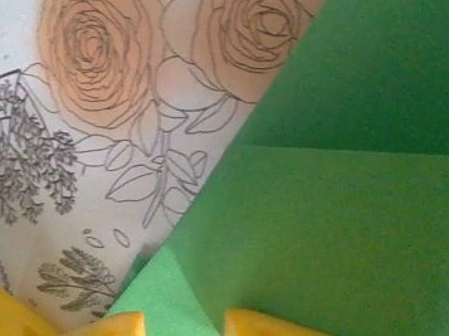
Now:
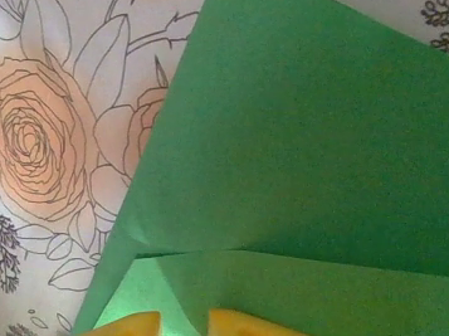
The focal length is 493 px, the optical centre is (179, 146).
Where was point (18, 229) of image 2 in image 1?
[76, 143]
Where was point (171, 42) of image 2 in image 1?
out of view
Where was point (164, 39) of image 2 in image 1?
out of view
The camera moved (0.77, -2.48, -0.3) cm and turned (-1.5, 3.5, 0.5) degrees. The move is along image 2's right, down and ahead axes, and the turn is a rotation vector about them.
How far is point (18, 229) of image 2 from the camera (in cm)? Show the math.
Same point in image 1: (76, 143)
Lens distortion: small
With the camera's turn undone = (76, 143) rotated by (1.5, -3.5, -0.5) degrees = (44, 131)
Disparity in y = 131 − 229 = -98 px
Pixels from centre = 131 − 146 = -15 px
Depth = (focal length × move down − pixels from centre × move ahead) ÷ disparity = (493 × (-2.48) − (-15) × (-0.3)) ÷ (-98) = (-1222.64 − 4.5) ÷ (-98) = -1227.14 ÷ (-98) = 12.5 cm
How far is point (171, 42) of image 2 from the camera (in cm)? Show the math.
Same point in image 1: out of view, so can't triangulate
Depth by eye ≈ 8.8 cm
